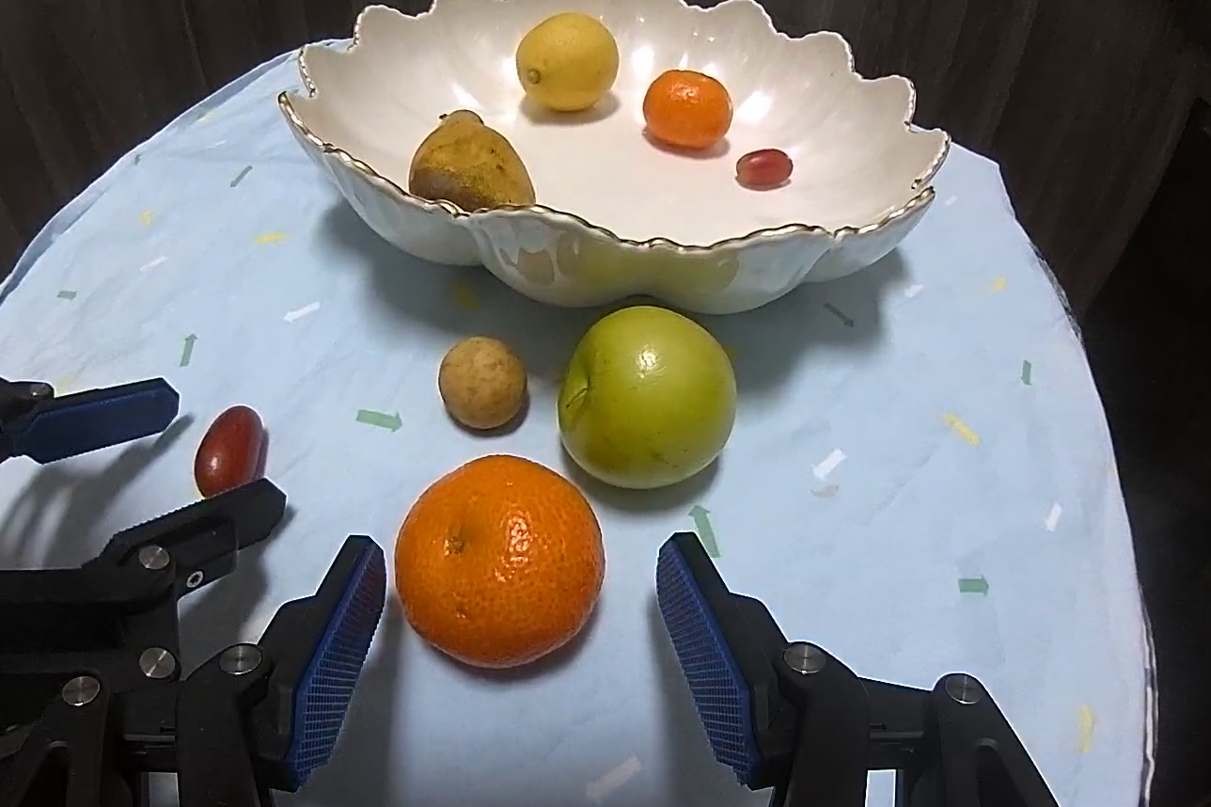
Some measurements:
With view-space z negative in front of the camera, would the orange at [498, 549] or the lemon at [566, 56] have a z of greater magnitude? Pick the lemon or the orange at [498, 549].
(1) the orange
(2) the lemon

2

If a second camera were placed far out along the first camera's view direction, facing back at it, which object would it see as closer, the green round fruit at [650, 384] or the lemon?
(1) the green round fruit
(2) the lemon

2

